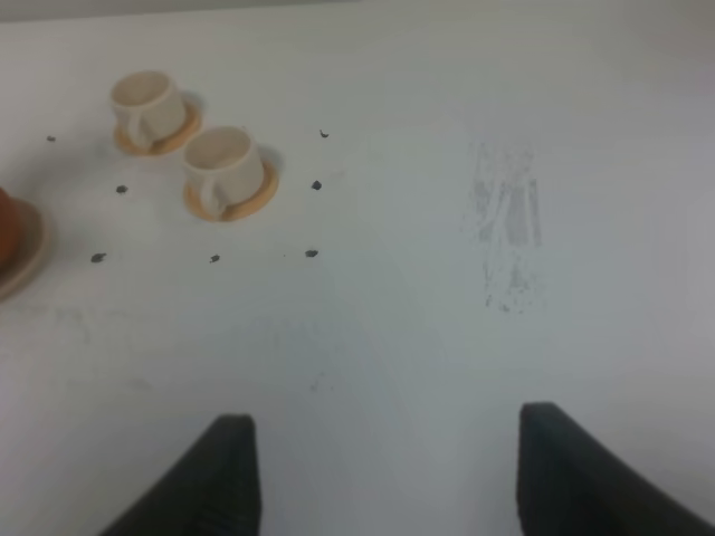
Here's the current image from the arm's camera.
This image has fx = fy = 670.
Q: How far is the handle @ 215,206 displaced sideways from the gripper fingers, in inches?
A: Should be 4 in to the left.
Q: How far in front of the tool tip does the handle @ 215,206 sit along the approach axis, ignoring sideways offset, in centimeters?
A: That'd be 38 cm.
